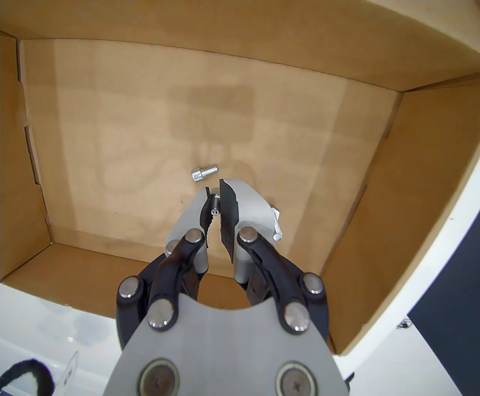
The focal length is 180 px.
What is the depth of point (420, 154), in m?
0.102
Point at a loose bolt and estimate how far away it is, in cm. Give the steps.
Location: (204, 173)
Endpoints: (192, 177), (218, 168)
Size in pixels = √((218 - 192)² + (177 - 168)²) = 28 px
Actual size ≈ 2.2 cm
Distance = focal length × actual size / size in pixels = 180 × 2.2 / 28 = 14.1 cm
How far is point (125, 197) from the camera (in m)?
0.170
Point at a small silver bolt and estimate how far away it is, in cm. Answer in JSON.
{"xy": [214, 201], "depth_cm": 12.4}
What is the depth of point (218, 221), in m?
0.172
